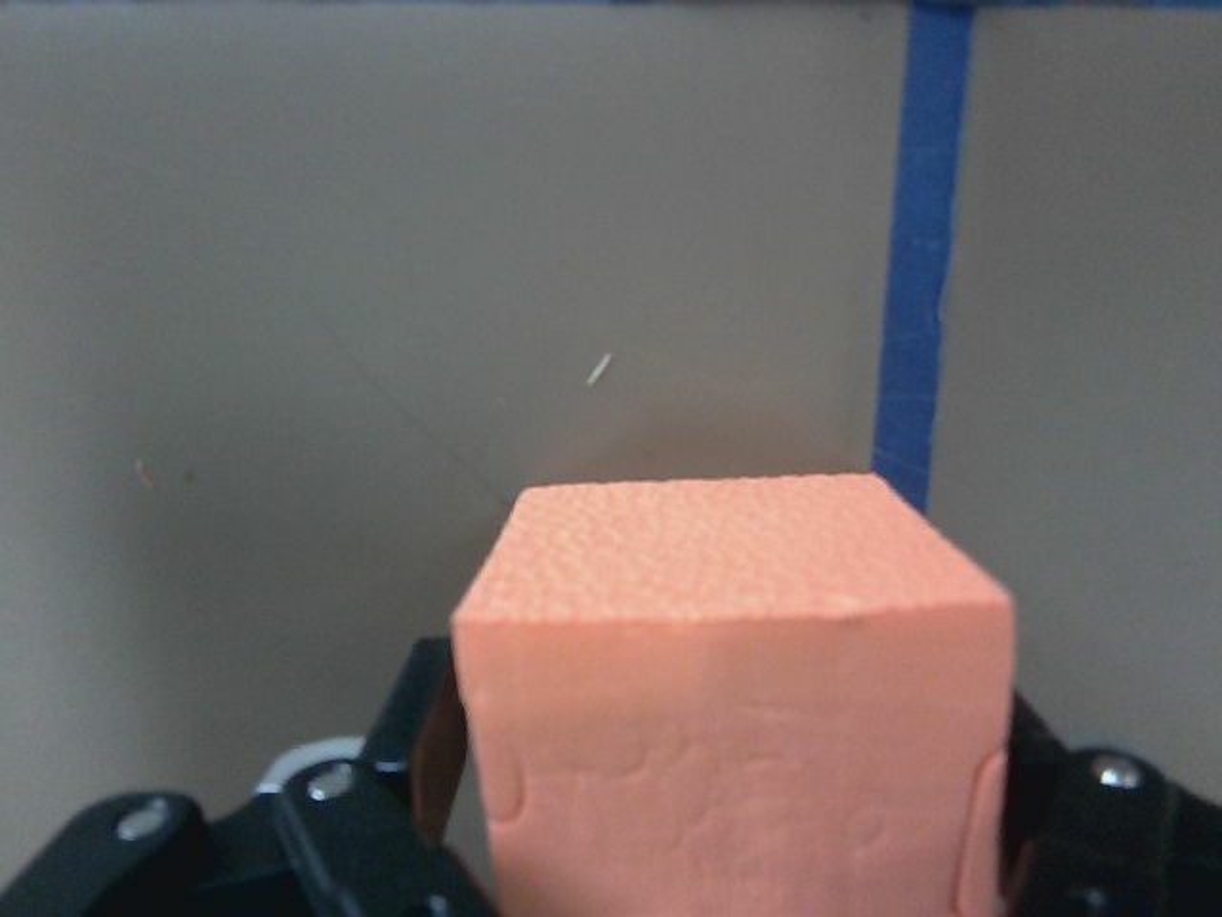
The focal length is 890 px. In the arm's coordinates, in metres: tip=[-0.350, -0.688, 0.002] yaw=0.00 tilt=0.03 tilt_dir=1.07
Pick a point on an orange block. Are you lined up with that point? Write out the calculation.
Orange block: at (736, 686)
Spot straight below the gripper: (690, 672)
Gap right in the image ≈ 0.001 m
Gap up in the image ≈ 0.026 m
Image right, in the arm's axes = (cos(yaw), sin(yaw)) = (cos(0.00), sin(0.00)) = (1.000, 0.000)
Image up, in the arm's axes = (-sin(yaw), cos(yaw)) = (0.000, 1.000)
Move = gap right × image right + gap up × image up = 0.001 × (1.000, 0.000) + 0.026 × (0.000, 1.000) = (0.001, 0.026) m
Target = tip + move = (-0.350, -0.688) + (0.001, 0.026) = (-0.349, -0.662) m
Distance to move = √(0.001² + 0.026²) = 0.026 m
Lined up (within 0.02 m)? 0.026 ≥ 0.02, so no
